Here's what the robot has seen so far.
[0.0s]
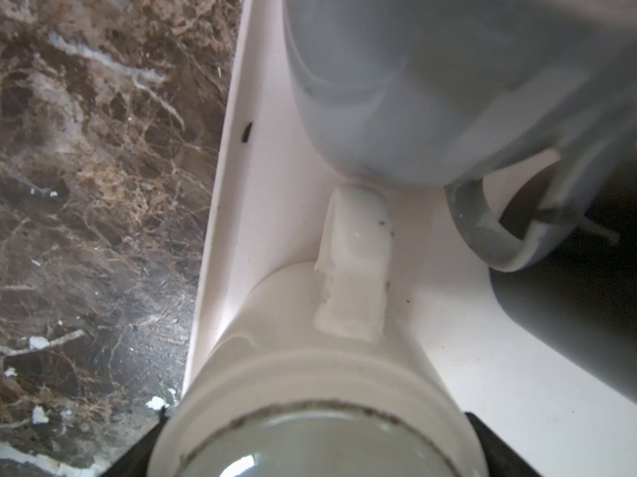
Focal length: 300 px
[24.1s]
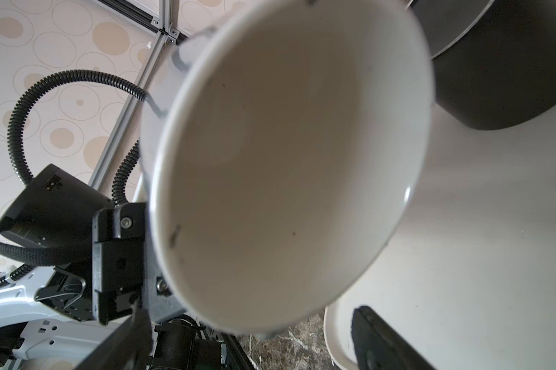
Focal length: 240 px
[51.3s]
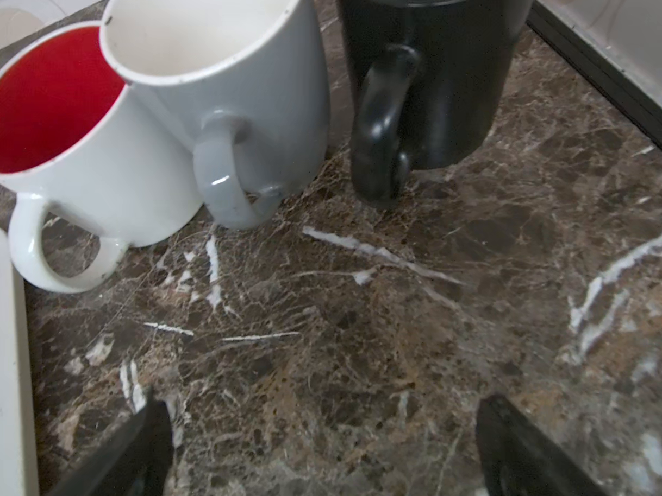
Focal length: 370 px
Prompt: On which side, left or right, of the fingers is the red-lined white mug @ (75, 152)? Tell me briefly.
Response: I'm going with left.

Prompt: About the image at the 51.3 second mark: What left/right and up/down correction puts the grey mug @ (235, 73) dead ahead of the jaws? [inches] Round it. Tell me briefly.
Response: Slide 1 in left and 3 in up.

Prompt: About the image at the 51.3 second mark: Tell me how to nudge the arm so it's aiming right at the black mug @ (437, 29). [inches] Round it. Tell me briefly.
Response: I'd say 2 in right and 3 in up.

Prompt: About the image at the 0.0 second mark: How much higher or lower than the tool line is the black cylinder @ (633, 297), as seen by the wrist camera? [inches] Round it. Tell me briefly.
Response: 2 in up relative to the gripper axis.

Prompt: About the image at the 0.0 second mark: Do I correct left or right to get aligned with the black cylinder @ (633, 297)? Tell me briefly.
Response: For the black cylinder @ (633, 297), it's right.

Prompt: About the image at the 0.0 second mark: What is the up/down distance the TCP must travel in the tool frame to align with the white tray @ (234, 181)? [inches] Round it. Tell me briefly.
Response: Roughly 2 in up.

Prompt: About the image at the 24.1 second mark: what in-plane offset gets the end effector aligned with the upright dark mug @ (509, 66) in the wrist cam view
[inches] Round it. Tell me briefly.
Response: 6 in right and 3 in up.

